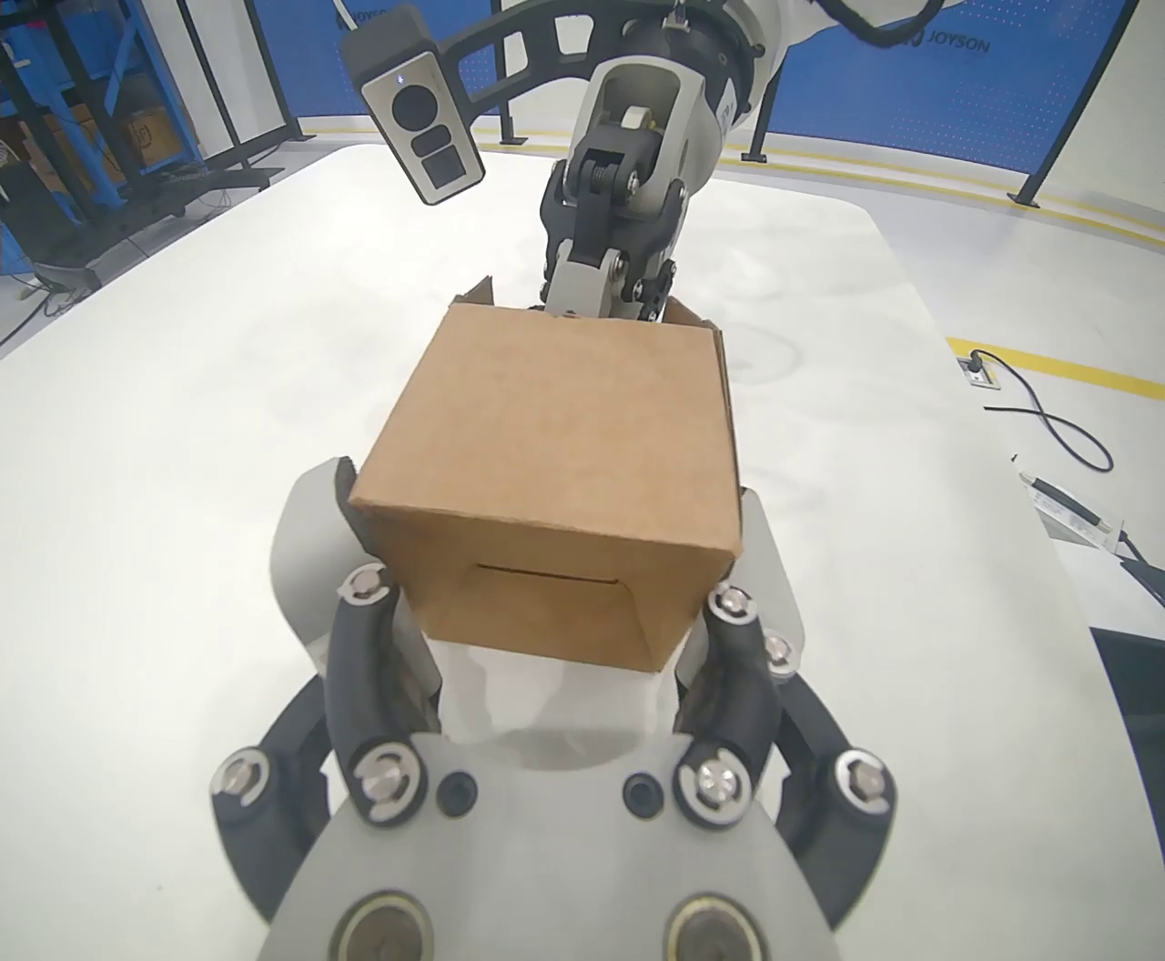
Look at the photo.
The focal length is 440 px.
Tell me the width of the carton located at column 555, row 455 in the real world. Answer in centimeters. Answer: 8.3 centimeters
